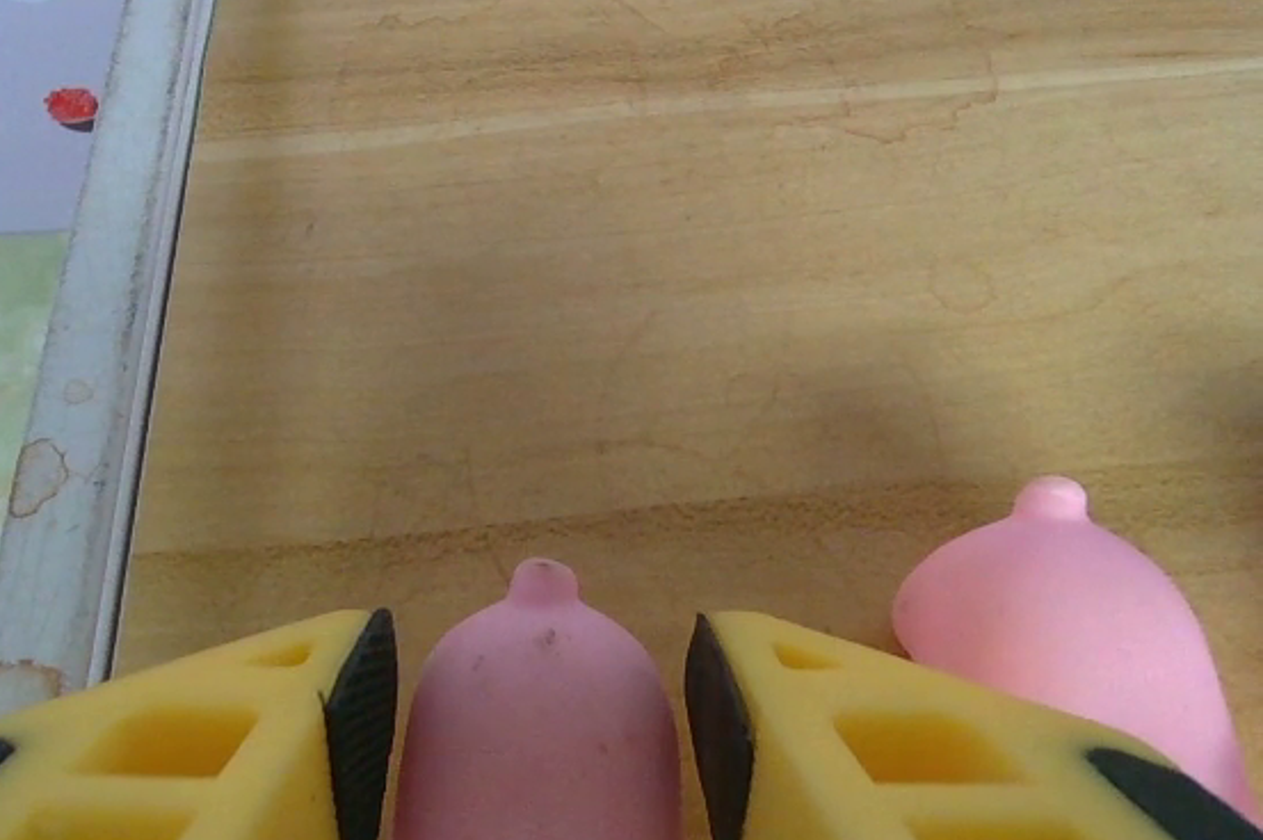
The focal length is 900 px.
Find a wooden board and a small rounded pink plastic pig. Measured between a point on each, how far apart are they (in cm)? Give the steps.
Wooden board: pixel (693, 254), depth: about 14.0 cm
Small rounded pink plastic pig: pixel (540, 761), depth: about 8.6 cm
Offset in the image plane: about 5.8 cm
Depth offset = 14.0 - 8.6 = 5.4 cm
Straight-line distance = sqrt(offset in the image plane^2 + depth offset^2) = sqrt(5.8^2 + 5.4^2) = 7.9 cm
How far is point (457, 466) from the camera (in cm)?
12.5
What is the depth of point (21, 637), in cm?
9.1
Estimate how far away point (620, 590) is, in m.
0.12
